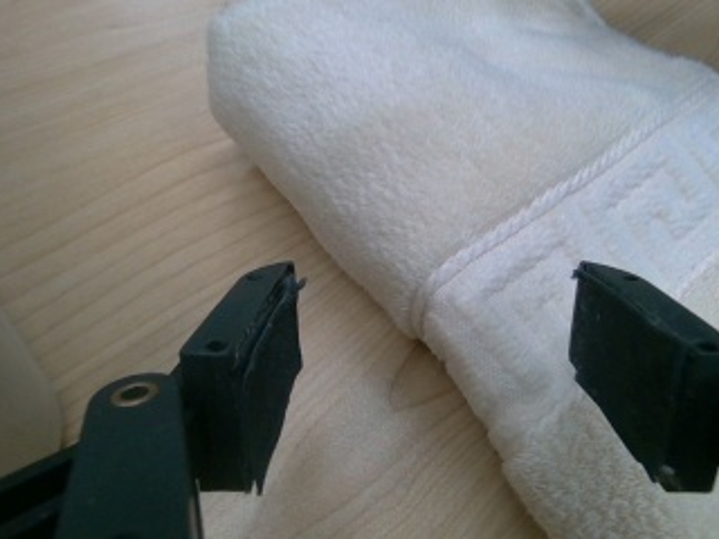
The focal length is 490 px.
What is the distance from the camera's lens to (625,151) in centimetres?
14.4

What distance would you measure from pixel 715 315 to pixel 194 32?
9.80 inches

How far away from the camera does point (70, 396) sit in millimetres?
145

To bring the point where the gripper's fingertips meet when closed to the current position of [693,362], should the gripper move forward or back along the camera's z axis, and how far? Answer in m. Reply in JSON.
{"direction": "back", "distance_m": 0.047}

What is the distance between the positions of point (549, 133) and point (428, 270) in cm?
5.6

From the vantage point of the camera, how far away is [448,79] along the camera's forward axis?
14.4cm

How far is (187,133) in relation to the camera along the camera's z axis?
20.5cm

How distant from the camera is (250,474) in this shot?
0.243ft

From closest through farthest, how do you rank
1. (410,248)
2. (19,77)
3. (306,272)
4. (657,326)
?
(657,326) → (410,248) → (306,272) → (19,77)

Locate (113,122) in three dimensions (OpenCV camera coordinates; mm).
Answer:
(-102, -61, 206)

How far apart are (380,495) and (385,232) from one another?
0.07 metres

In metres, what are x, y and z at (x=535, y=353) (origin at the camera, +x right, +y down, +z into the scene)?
(0.040, 0.019, 0.108)

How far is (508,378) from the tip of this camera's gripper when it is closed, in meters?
0.03

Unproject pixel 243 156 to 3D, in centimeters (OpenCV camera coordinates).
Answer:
(-4.7, -4.6, 20.0)

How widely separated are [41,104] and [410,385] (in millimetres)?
193

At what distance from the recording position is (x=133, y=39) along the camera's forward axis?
0.24m

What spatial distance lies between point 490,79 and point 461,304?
0.07 meters

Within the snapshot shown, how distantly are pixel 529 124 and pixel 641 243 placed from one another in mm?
47

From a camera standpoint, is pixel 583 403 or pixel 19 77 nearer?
pixel 583 403

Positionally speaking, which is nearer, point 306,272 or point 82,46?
point 306,272

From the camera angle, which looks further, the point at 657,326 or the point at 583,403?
the point at 583,403

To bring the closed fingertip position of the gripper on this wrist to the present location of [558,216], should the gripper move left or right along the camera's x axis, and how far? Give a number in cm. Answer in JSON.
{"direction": "right", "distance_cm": 3.9}

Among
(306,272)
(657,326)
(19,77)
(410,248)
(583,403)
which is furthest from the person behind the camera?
(19,77)

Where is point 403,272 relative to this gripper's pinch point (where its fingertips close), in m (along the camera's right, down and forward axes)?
(-0.004, -0.006, 0.019)

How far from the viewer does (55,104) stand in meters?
0.21

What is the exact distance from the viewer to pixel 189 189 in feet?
0.62

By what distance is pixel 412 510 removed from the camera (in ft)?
0.43
